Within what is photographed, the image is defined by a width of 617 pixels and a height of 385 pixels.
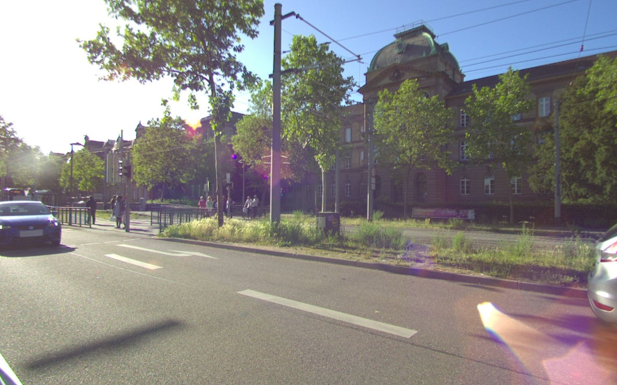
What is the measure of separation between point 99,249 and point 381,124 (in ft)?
80.9

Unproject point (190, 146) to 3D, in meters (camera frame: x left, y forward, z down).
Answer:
(16.44, 51.88, -6.28)

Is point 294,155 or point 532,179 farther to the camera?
point 532,179

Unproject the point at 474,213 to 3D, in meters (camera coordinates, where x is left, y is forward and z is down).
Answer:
(-12.41, 28.49, 1.55)

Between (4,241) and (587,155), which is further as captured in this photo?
(587,155)

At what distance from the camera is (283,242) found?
11007 millimetres

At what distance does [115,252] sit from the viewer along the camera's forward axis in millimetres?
10236

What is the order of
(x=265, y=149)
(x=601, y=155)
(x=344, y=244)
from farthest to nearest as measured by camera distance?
(x=265, y=149)
(x=601, y=155)
(x=344, y=244)

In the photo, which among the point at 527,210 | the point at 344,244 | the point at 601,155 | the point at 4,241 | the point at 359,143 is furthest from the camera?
the point at 359,143

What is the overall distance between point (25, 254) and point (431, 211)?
26999 millimetres

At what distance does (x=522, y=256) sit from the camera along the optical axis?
8.20 meters

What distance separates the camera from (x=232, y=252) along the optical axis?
33.1ft

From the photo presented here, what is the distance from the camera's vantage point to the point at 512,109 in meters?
24.7

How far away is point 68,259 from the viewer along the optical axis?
935 cm

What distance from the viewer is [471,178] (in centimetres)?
5168

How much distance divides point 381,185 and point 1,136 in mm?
49279

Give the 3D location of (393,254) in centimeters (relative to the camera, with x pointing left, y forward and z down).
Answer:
(-199, 884, 142)

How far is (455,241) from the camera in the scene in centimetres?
1030

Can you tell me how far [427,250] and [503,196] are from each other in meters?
45.3

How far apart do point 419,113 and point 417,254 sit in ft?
72.7

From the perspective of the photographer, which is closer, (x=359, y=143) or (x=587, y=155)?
(x=587, y=155)

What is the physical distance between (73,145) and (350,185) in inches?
1910

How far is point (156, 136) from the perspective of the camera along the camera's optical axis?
5734 cm
